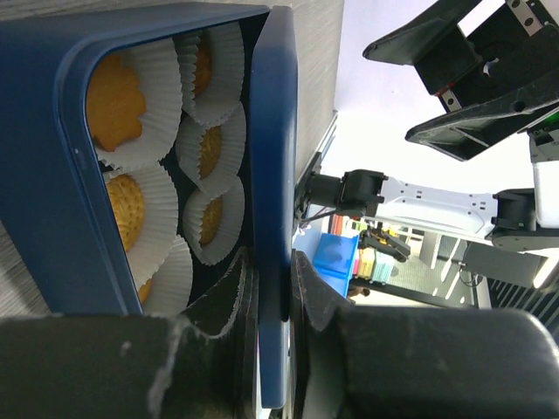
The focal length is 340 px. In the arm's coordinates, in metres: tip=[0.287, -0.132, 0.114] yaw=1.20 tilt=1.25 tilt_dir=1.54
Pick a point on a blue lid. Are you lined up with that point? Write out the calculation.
Blue lid: at (274, 60)
Where the gripper would land, going straight down: (108, 217)
Error right in the picture ~ -0.018 m, after correcting for the viewing angle (in raw pixels, the point is right of the landing spot)
Error up in the picture ~ 0.081 m
Picture right, in the arm's axes = (cos(yaw), sin(yaw)) = (cos(1.20), sin(1.20)) = (0.362, 0.932)
Picture up, in the arm's axes = (-sin(yaw), cos(yaw)) = (-0.932, 0.362)
Move = error right * picture right + error up * picture up = -0.018 * (0.362, 0.932) + 0.081 * (-0.932, 0.362) = (-0.082, 0.013) m
New position = tip + move = (0.287, -0.132) + (-0.082, 0.013) = (0.205, -0.119) m
Distance to move = sqrt((-0.082)**2 + 0.013**2) = 0.083 m
Lined up (within 0.02 m)? 0.083 >= 0.02, so no
